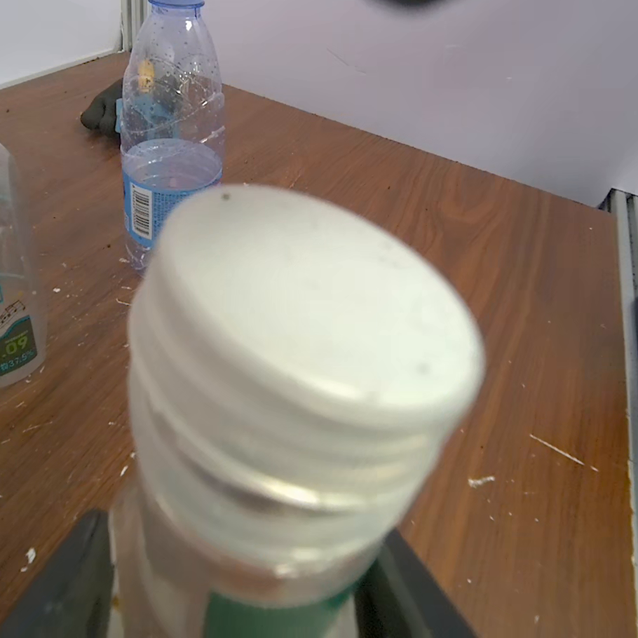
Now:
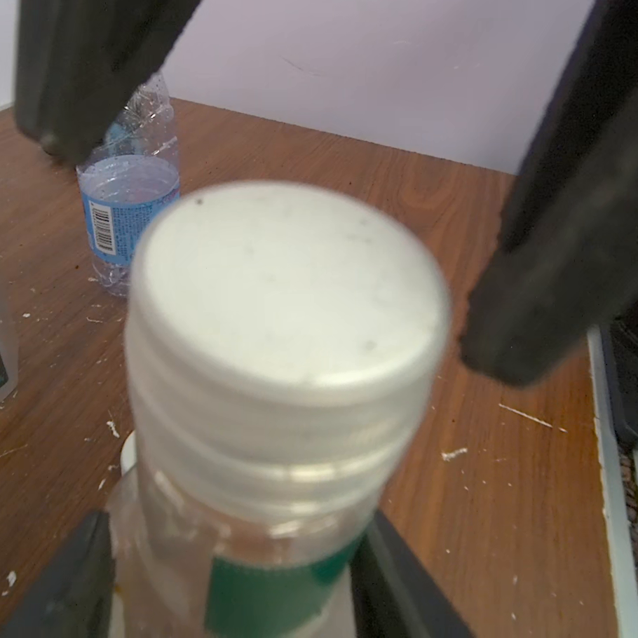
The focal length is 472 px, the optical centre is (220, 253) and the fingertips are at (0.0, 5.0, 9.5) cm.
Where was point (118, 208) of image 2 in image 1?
[159, 193]
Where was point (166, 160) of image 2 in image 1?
[212, 148]
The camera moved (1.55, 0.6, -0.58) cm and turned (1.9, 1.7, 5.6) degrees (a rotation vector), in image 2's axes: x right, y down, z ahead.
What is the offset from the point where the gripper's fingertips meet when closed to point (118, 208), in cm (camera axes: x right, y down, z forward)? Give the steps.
In image 1: (159, 193)
Lens distortion: small
With the camera's turn undone = (159, 193) rotated by (-1.9, -1.7, -5.6) degrees = (140, 216)
Disparity in x = 140 - 118 = 22 px
Pixels from centre = 140 - 220 = -80 px
Depth = (focal length · move right - pixels from centre · move ahead) / disparity = (472 · 1.55 - (-80) · (-0.58)) / 22 = (731.6 - 46.4) / 22 = 685.2 / 22 = 31.1 cm
Right of the camera ≈ -6.8 cm
Down from the camera ≈ -2.8 cm
Offset = (right, down, depth) - fingertips = (-6.8, -2.8, 31.1) - (0.0, 5.0, 9.5) = (-6.8, -7.8, 21.6) cm
Between the fingers? no
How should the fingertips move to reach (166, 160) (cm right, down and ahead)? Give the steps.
In image 1: (212, 148)
Lens distortion: small
With the camera's turn undone = (212, 148) rotated by (-1.9, -1.7, -5.6) degrees = (189, 166)
Disparity in x = 189 - 166 = 23 px
Pixels from centre = 189 - 220 = -31 px
Depth = (focal length · move right - pixels from centre · move ahead) / disparity = (472 · 1.55 - (-31) · (-0.58)) / 23 = (731.6 - 17.98) / 23 = 713.62 / 23 = 31.0 cm
Right of the camera ≈ -3.6 cm
Down from the camera ≈ -5.7 cm
Offset = (right, down, depth) - fingertips = (-3.6, -5.7, 31.0) - (0.0, 5.0, 9.5) = (-3.6, -10.7, 21.5) cm
Between the fingers? no
